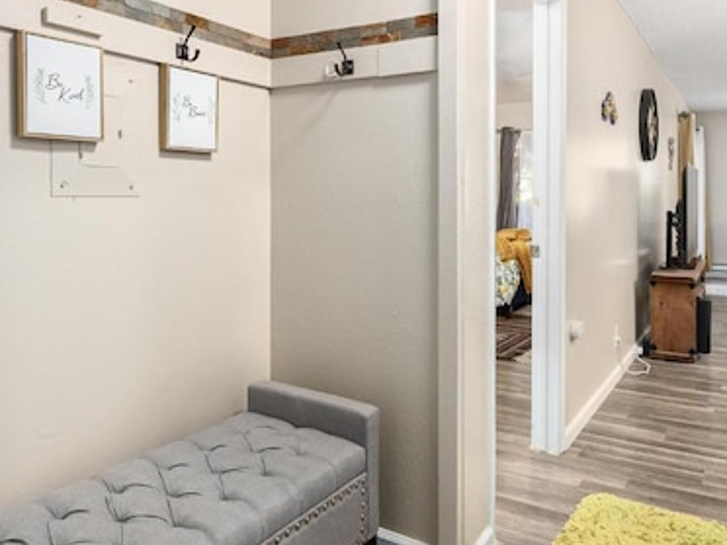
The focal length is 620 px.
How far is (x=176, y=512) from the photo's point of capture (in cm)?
141

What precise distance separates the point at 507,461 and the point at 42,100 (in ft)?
7.58

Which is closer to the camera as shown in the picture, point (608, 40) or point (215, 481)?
point (215, 481)

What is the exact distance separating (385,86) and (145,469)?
4.23 ft

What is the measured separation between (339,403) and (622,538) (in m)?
1.11

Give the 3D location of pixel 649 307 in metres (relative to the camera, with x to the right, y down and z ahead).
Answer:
(2.26, 0.27, 4.80)

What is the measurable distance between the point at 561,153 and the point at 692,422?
1.63m

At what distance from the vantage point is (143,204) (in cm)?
180

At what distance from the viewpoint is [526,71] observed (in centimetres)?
592

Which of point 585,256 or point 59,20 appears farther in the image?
point 585,256

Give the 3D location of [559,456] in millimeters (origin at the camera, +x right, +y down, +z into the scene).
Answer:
(906, 837, 2860)

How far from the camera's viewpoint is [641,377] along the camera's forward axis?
4.07m

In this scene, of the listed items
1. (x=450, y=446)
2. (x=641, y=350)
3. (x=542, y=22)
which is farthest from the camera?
(x=641, y=350)

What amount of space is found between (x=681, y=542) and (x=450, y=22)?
1.86 m

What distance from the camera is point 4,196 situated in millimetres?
1484

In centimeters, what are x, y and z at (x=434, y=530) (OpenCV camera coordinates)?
(22, 79, 196)

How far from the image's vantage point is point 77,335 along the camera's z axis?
5.46 feet

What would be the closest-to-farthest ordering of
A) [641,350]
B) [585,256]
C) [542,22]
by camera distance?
[542,22] → [585,256] → [641,350]

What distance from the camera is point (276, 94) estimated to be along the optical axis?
2.18 m

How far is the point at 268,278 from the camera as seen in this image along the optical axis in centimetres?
226

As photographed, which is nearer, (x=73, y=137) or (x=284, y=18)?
(x=73, y=137)

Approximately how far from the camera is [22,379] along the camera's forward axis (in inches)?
61.2

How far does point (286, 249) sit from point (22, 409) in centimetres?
95
